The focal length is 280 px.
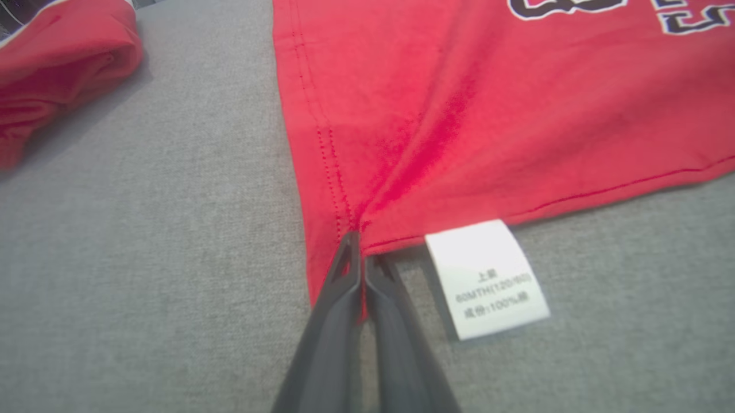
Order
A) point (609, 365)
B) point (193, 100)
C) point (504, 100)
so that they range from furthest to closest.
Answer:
1. point (193, 100)
2. point (504, 100)
3. point (609, 365)

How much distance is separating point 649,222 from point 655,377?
0.170 ft

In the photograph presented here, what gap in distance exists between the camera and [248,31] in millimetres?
197

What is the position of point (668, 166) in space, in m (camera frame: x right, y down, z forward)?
(0.117, -0.013, 0.103)

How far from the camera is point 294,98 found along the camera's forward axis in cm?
13.8

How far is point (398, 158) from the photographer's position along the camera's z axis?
11.7 centimetres

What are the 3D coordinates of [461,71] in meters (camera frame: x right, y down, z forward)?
(0.045, -0.060, 0.132)

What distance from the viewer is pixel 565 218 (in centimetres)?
10.2

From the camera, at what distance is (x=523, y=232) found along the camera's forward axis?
10.0 centimetres

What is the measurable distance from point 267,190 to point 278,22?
0.123 meters

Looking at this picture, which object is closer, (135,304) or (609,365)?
(609,365)

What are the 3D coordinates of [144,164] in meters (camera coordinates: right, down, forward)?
(-0.108, -0.017, 0.136)

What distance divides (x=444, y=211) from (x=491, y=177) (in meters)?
0.023

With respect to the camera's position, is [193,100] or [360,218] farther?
[193,100]

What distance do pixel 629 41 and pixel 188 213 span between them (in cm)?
22.8

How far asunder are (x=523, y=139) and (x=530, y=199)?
2.4 centimetres

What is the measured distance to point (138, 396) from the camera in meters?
0.091

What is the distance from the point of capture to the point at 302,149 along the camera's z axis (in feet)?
0.397

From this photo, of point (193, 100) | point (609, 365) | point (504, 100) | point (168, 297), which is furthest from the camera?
point (193, 100)

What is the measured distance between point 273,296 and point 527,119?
0.406ft

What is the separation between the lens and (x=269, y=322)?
0.097 m

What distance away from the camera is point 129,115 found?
15.9 cm

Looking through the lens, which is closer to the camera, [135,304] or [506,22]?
[135,304]
